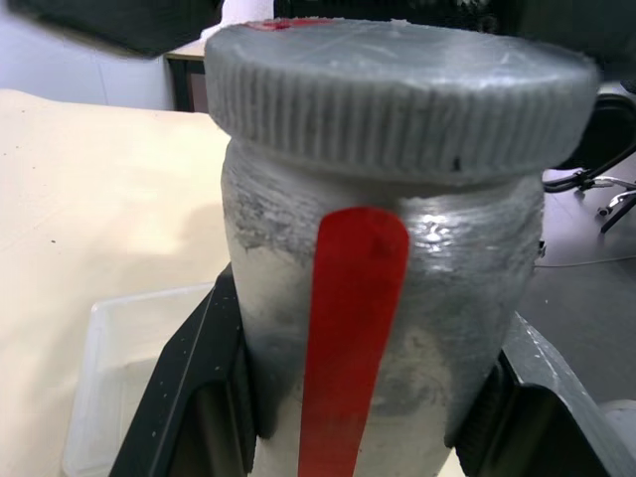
Q1. How far away does pixel <140, 355> sit from the point where this was shot?
A1. 0.240 meters

Q2. How far from the camera would you say pixel <186, 249> is?
A2. 0.341 meters

Q3. What distance separates pixel <216, 292> from the camera?
A3. 0.071 meters

Q4. i need the depth for pixel <246, 438>
A4. 0.067 meters

Q5. Which of pixel <170, 354> or pixel <45, 355> is the shorter distance from the camera?
A5. pixel <170, 354>

Q6. What is the distance between pixel <140, 355> and pixel <543, 349>, measured point to point?
A6. 0.235 meters

